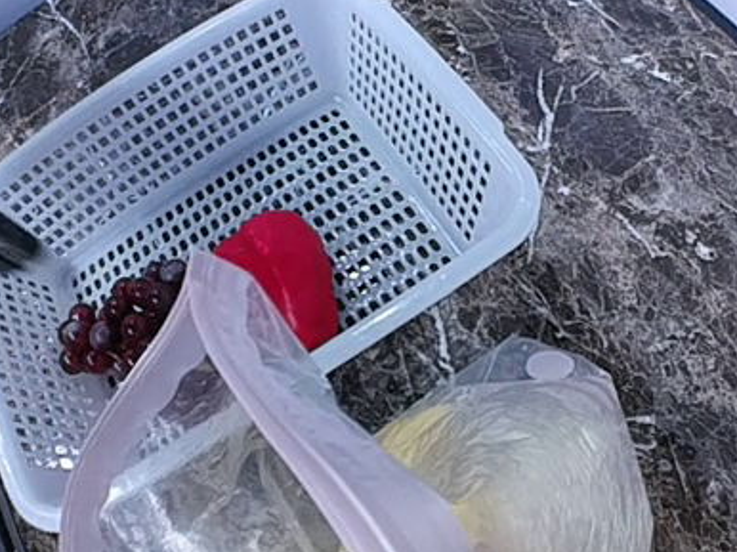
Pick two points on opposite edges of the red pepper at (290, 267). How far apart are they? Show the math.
Actual span ≈ 7.8 cm
Edge pixels: (247, 224), (337, 315)
Span in pixels = √((337 - 247)² + (315 - 224)²) = 128 px
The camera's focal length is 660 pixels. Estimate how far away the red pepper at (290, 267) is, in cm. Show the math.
Depth = focal length × actual span / span in pixels = 660 × 7.8 / 128 = 40.2 cm
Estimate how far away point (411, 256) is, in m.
0.446
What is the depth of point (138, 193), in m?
0.464
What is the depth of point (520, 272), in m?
0.437
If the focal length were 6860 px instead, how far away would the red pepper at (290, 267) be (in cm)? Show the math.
Depth = focal length × actual span / span in pixels = 6860 × 7.8 / 128 = 418.0 cm
